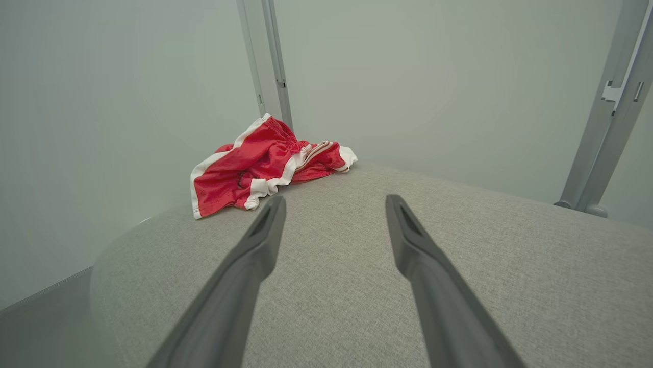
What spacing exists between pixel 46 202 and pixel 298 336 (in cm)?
78.1

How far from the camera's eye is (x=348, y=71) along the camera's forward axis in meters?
0.757

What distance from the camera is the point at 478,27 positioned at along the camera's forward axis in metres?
0.511

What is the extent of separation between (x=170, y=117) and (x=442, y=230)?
78.5 centimetres

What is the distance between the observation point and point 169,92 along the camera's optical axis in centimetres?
72.0

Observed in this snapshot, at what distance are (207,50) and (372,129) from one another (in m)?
0.558

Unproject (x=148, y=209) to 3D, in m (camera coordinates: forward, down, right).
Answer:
(0.753, 0.080, -0.536)

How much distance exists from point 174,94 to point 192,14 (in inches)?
9.28

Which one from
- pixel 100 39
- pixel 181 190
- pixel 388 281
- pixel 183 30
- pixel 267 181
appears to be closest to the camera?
pixel 388 281

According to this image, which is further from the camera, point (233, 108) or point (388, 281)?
point (233, 108)

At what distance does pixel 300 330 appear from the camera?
0.684 ft

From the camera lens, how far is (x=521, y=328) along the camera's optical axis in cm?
18.3

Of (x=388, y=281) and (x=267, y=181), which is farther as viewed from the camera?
(x=267, y=181)

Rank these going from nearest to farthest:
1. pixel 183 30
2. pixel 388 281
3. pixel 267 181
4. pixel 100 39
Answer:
pixel 388 281 < pixel 267 181 < pixel 100 39 < pixel 183 30

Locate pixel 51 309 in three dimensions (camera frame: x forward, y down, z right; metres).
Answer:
(0.618, 0.332, -0.719)

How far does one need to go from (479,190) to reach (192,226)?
42.7 centimetres

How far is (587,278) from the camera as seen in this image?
0.691 feet

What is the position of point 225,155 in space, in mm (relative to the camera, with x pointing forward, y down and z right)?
(393, -43, -156)

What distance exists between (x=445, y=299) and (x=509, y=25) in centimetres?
62.6

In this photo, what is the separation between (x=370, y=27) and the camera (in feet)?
2.177

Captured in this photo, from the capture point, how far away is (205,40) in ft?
2.451

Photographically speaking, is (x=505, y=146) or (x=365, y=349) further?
(x=505, y=146)

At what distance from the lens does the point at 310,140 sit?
0.974m
